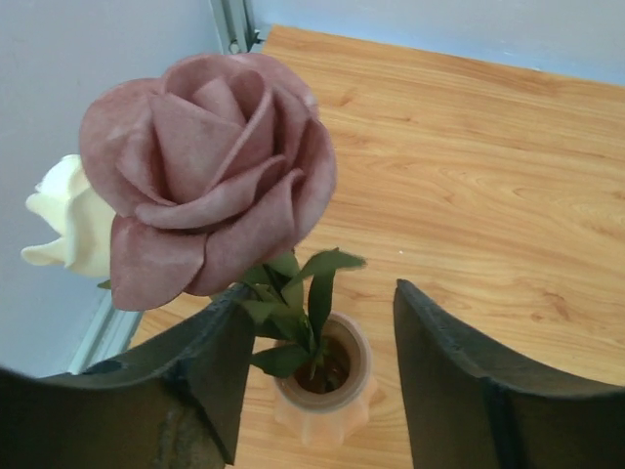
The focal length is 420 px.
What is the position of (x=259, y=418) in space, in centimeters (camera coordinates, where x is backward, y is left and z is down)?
(-26.8, 3.4, 11.7)

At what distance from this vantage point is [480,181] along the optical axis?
0.35 meters

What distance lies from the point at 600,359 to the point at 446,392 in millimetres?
262

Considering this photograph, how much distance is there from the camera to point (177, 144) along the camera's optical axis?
10.6cm

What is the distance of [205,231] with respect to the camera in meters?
0.11

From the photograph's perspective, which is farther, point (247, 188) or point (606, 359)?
point (606, 359)

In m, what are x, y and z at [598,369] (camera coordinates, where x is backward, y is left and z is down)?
(-0.274, -0.193, 0.091)

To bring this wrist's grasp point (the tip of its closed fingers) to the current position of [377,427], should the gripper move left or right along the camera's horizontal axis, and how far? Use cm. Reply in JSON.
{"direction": "right", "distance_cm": 3.6}

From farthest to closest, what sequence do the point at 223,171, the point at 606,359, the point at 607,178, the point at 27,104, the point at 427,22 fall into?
the point at 427,22, the point at 607,178, the point at 606,359, the point at 27,104, the point at 223,171

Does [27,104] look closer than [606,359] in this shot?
Yes

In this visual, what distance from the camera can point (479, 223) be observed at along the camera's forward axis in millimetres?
328

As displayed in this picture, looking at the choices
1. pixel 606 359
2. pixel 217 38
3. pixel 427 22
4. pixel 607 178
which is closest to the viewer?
pixel 606 359

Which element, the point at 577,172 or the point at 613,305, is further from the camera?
the point at 577,172

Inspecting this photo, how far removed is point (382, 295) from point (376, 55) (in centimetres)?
25.0

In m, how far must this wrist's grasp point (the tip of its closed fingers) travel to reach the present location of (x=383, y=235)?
0.18

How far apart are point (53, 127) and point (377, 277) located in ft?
0.77

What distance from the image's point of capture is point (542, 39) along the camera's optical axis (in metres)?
0.39

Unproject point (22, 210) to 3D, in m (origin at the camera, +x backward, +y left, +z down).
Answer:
(-0.258, 0.174, -0.014)

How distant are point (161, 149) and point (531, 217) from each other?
0.31 m

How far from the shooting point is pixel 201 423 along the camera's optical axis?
8.4 cm

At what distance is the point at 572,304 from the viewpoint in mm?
295

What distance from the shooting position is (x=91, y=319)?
320 millimetres

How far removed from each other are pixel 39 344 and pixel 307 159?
270 mm

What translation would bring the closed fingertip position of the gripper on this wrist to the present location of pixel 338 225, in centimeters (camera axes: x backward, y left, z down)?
(-18.2, -1.6, -2.6)

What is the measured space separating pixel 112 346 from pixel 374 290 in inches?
7.41

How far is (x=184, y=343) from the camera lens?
0.290 ft

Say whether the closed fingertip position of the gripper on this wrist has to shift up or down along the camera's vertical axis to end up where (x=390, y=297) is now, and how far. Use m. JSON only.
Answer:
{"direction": "down", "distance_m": 0.027}
